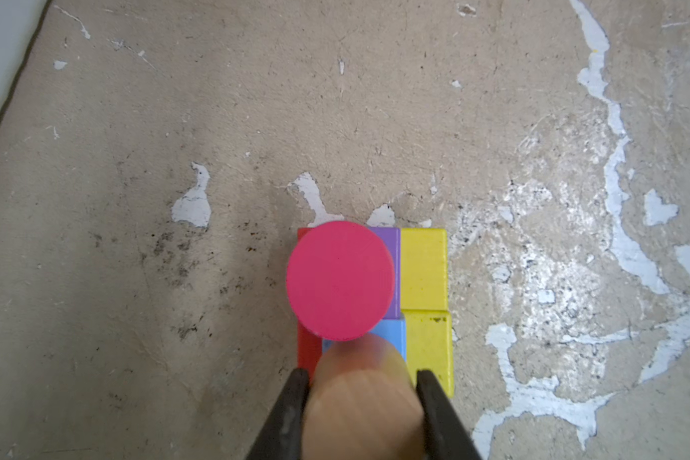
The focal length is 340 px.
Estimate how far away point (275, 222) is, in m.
0.169
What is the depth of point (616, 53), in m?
0.167
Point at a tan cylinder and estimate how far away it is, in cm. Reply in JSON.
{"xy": [361, 456], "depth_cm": 7.2}
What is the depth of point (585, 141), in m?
0.163
